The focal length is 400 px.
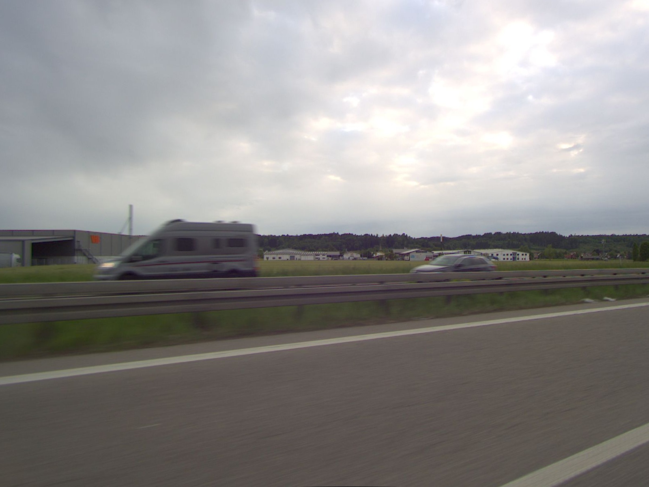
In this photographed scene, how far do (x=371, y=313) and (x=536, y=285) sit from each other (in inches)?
221

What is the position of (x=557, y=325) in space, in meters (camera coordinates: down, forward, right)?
(1.55, 7.54, 4.56)

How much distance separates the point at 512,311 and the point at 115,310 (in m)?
8.26

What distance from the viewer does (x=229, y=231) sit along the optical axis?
16.6m

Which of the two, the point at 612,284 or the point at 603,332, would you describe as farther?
the point at 612,284

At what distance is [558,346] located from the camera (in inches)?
233

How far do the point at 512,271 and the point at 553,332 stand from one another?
4053 mm

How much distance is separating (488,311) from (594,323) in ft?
7.12

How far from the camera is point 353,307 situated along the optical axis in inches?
328

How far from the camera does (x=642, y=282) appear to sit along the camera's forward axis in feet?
46.5

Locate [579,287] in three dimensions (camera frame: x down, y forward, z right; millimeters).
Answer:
(1333, 12001, 7990)

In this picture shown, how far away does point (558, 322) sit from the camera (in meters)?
7.87

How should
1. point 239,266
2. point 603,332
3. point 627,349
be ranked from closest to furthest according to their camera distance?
1. point 627,349
2. point 603,332
3. point 239,266

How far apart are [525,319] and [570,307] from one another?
2580 millimetres

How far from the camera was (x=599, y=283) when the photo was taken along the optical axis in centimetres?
1225

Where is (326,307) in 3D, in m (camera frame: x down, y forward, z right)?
(1.32, 8.67, 0.06)

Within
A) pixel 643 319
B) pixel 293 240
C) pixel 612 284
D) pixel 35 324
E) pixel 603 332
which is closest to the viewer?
pixel 35 324

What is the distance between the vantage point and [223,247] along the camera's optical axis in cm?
1676

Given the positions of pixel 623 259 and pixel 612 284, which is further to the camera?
pixel 623 259

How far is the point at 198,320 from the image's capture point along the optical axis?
718 cm

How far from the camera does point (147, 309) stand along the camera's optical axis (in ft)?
21.1

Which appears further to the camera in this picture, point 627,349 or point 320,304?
point 320,304

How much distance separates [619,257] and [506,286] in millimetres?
43783
